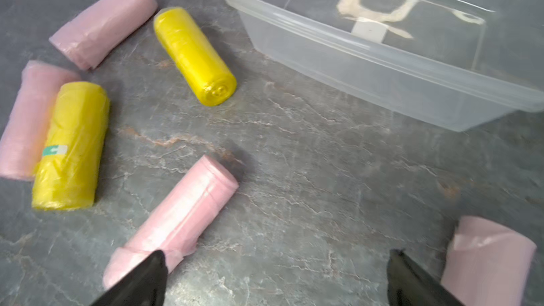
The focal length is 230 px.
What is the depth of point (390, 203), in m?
0.232
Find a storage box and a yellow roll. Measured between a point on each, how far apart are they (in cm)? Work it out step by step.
Storage box: at (441, 29), depth ≈ 28.7 cm
Yellow roll: at (211, 81), depth ≈ 25.4 cm
Difference in the image plane ≈ 29.2 cm
Depth difference = 28.7 − 25.4 = 3.3 cm
Straight-line distance = √(difference in the image plane² + depth difference²) = √(29.2² + 3.3²) = 29.4 cm
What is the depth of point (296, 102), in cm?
28.0
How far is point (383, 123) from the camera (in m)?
0.259
